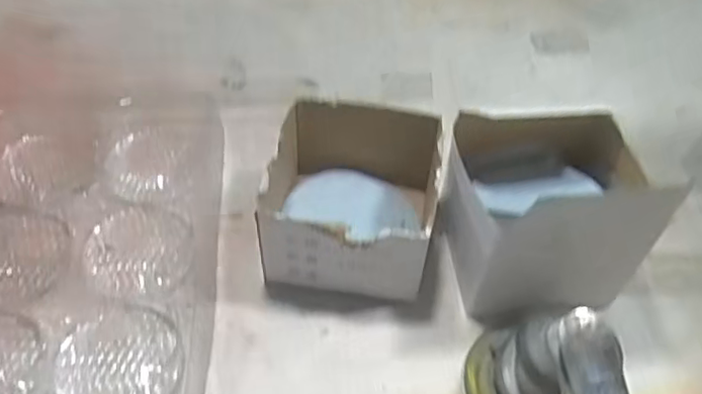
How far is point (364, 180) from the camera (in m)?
0.50
